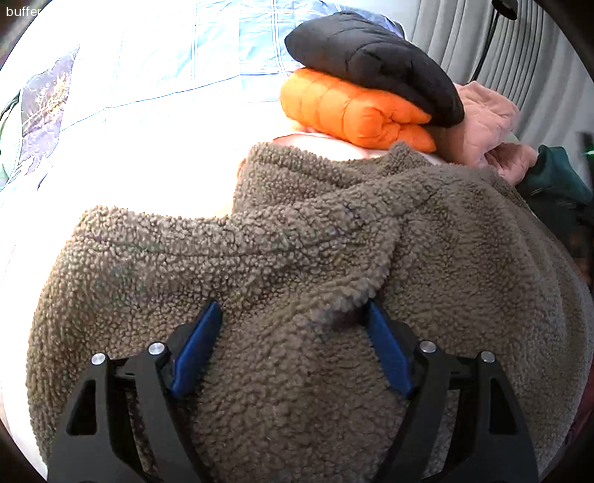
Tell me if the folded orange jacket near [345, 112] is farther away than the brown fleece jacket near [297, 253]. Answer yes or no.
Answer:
Yes.
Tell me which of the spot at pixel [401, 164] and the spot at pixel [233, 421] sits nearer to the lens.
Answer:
The spot at pixel [233, 421].
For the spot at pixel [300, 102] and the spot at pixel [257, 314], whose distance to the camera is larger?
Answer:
The spot at pixel [300, 102].
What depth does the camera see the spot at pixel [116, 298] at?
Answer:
8.5cm.
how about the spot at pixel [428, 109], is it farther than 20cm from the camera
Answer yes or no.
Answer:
Yes.
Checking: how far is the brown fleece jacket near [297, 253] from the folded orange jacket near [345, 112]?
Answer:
25.9cm.
